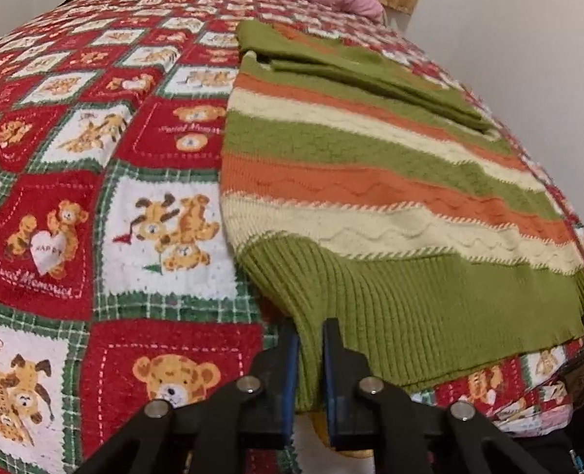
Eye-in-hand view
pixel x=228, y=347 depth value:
121 mm
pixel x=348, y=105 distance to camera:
267 mm
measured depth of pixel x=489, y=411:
131 mm
